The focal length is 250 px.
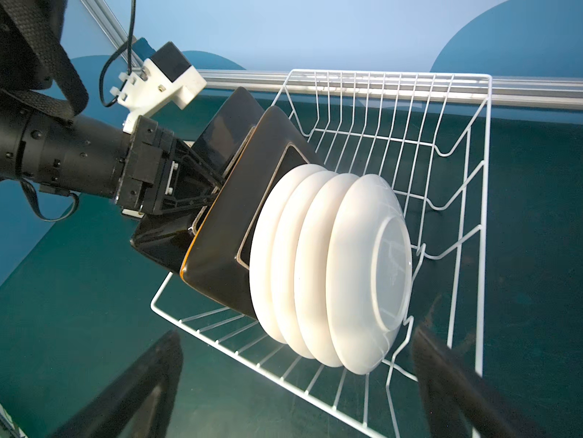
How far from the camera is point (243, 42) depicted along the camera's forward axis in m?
0.529

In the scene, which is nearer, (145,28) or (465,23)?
(465,23)

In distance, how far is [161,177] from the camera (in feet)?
0.712

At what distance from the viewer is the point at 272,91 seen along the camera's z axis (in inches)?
20.98

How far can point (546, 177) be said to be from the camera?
0.379 meters

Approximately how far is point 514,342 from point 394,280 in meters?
0.178

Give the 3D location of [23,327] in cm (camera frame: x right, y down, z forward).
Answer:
(-49.9, 18.8, 47.0)

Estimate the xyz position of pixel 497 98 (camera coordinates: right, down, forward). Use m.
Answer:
(0.332, -0.182, 0.381)

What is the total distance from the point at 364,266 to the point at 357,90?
36.4 cm

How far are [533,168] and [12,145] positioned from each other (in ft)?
2.059

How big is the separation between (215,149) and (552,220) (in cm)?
47.0

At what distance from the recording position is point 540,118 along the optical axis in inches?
16.65

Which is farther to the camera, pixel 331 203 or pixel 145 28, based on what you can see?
pixel 145 28

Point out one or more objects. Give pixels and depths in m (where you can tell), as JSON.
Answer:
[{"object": "white wire dish rack", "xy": [431, 171]}, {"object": "outermost black plate", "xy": [231, 121], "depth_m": 0.282}]

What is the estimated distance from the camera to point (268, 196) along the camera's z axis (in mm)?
242

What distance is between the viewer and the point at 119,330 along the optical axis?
1.393 ft

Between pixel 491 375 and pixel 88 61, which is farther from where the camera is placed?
pixel 88 61

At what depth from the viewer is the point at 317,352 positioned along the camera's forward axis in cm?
23.4
